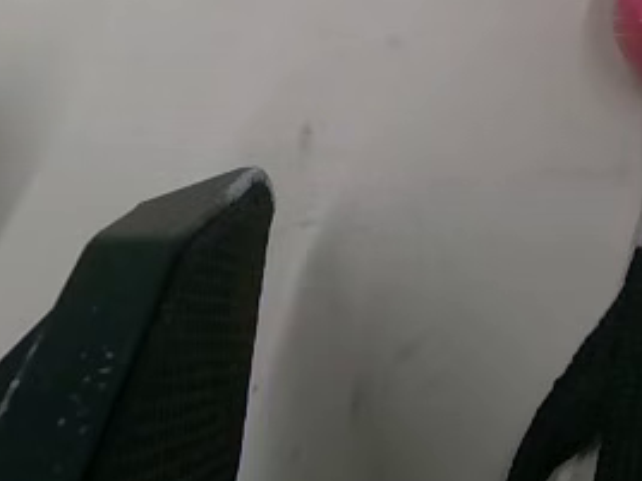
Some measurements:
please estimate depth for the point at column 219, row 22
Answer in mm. Its depth is about 127 millimetres.
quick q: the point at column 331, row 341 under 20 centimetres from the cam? yes
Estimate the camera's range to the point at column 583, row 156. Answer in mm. I'd say 112 millimetres.
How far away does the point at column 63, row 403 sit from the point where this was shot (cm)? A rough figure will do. Maybe 6 centimetres.
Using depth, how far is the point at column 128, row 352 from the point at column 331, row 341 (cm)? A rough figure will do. Close to 5 centimetres.
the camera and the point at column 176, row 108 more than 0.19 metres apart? no
